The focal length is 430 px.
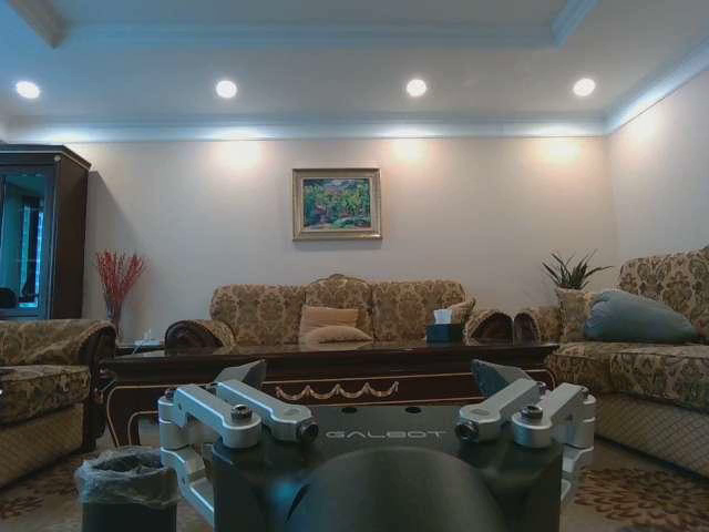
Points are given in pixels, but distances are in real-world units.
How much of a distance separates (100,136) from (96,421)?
2.78 m

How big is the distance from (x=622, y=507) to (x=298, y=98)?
3535 millimetres

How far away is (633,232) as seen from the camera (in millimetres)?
3855

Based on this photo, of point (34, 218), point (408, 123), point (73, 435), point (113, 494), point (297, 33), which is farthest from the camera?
point (408, 123)

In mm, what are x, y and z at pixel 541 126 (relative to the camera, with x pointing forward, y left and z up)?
(4162, -1853, 1364)

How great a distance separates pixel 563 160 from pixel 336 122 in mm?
2199

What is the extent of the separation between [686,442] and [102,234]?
418.0 centimetres

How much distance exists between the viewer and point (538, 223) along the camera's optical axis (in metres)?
4.03

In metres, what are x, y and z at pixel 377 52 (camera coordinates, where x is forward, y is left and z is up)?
(3.194, -0.210, 1.594)

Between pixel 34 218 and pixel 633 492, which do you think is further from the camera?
pixel 34 218

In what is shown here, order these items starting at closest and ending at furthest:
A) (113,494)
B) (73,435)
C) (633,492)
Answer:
(113,494), (633,492), (73,435)

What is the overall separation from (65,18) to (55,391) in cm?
249.6

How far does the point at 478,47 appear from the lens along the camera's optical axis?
3.15 metres

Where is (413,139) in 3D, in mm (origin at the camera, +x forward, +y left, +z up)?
(4101, -613, 1221)

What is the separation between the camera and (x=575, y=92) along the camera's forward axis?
382.5 cm

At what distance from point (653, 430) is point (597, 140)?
3339 millimetres

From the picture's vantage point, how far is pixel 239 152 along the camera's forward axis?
3996mm

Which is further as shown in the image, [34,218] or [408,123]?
[408,123]

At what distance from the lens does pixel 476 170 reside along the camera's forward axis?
4081mm

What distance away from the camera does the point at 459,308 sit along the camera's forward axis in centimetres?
307.3

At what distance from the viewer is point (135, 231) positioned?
3831 millimetres

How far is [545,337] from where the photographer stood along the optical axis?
250.6 cm

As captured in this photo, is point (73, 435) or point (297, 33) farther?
point (297, 33)
